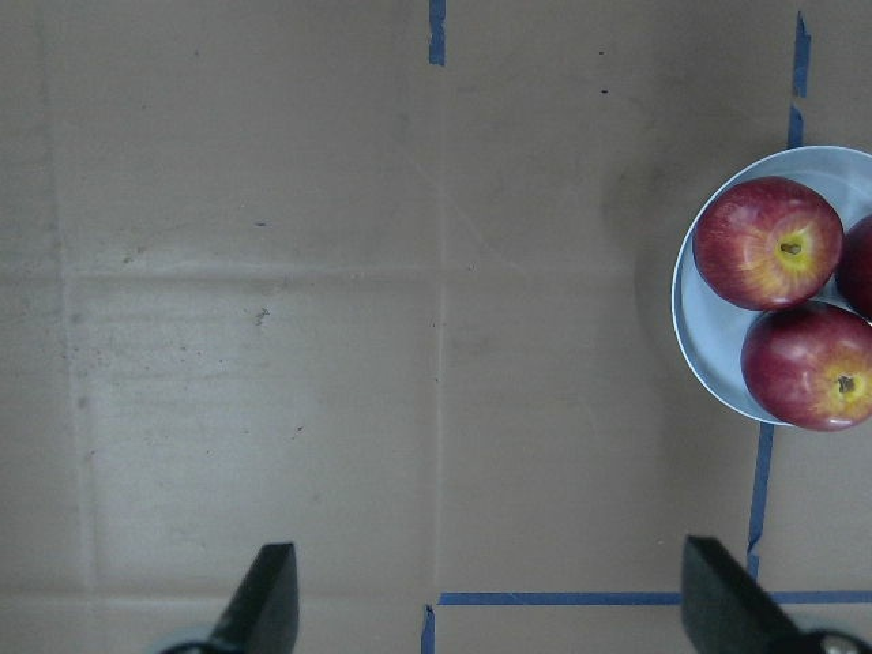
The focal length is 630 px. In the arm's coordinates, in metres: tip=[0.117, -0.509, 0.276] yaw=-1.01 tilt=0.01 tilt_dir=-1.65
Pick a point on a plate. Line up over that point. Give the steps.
Plate: at (710, 326)
Going straight down, the gripper lands at: (454, 372)
Offset right in the image ≈ 0.171 m
Offset up in the image ≈ 0.030 m
Image right, in the arm's axes = (cos(yaw), sin(yaw)) = (cos(-1.01), sin(-1.01)) = (0.532, -0.847)
Image up, in the arm's axes = (-sin(yaw), cos(yaw)) = (0.847, 0.532)
Move = offset right × image right + offset up × image up = 0.171 × (0.532, -0.847) + 0.030 × (0.847, 0.532) = (0.116, -0.129) m
Target = tip + move = (0.117, -0.509) + (0.116, -0.129) = (0.233, -0.638) m
Length of the move = √(0.116² + (-0.129)²) = 0.173 m
Lined up already (within 0.02 m)? 0.173 ≥ 0.02, so no
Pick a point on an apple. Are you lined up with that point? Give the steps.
Apple: at (767, 239)
Going straight down, the gripper lands at: (454, 372)
Offset right in the image ≈ 0.175 m
Offset up in the image ≈ 0.085 m
Image right, in the arm's axes = (cos(yaw), sin(yaw)) = (cos(-1.01), sin(-1.01)) = (0.532, -0.847)
Image up, in the arm's axes = (-sin(yaw), cos(yaw)) = (0.847, 0.532)
Move = offset right × image right + offset up × image up = 0.175 × (0.532, -0.847) + 0.085 × (0.847, 0.532) = (0.165, -0.103) m
Target = tip + move = (0.117, -0.509) + (0.165, -0.103) = (0.282, -0.612) m
Length of the move = √(0.165² + (-0.103)²) = 0.195 m
Lined up (within 0.02 m)? 0.195 ≥ 0.02, so no
